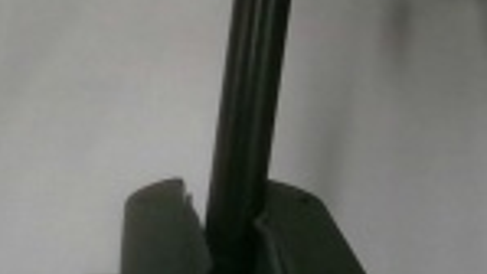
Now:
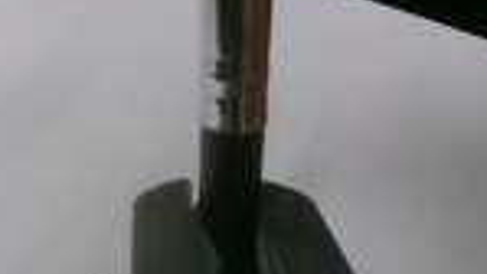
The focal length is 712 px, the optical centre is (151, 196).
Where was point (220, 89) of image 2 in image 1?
moved
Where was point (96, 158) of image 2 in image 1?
out of view
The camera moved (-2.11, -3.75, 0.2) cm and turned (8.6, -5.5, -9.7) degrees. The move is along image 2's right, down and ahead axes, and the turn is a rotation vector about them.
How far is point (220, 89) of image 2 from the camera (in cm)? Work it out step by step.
Same point in image 1: it moved, so can't triangulate
Depth by eye ≈ 8.5 cm
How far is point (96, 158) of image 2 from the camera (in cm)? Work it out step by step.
Same point in image 1: out of view, so can't triangulate
Depth by eye ≈ 30.3 cm
